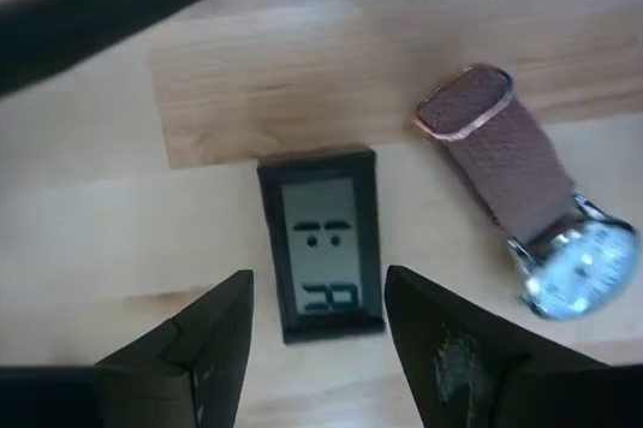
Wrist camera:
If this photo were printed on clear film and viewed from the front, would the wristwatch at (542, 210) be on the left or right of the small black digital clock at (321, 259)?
Right.
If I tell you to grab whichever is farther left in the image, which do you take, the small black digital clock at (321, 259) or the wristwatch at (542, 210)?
The small black digital clock.
